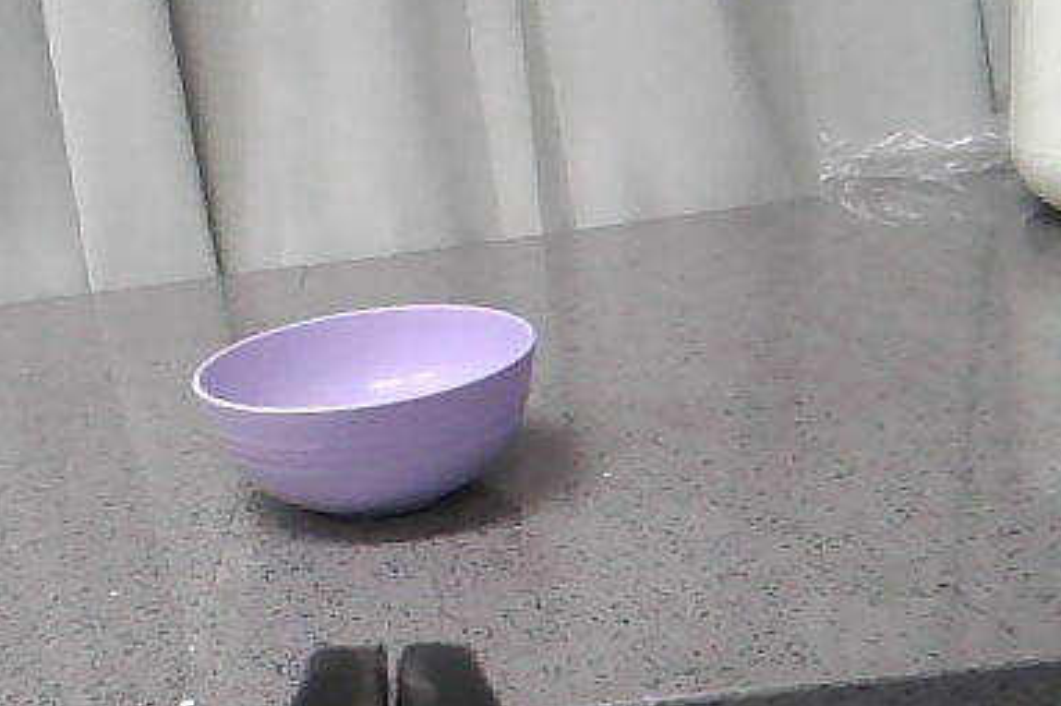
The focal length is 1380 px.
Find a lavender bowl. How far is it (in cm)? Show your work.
Position in the image: (361, 408)
Opposite edges: (217, 430), (528, 393)
Apparent size = sqrt((528 - 217)^2 + (430 - 393)^2) = 313 px
True size: about 11.4 cm
Depth = focal length * true size / apparent size = 1380 * 11.4 / 313 = 50.3 cm
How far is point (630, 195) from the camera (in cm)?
99.0
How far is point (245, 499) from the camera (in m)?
0.559
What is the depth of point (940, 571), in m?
0.426
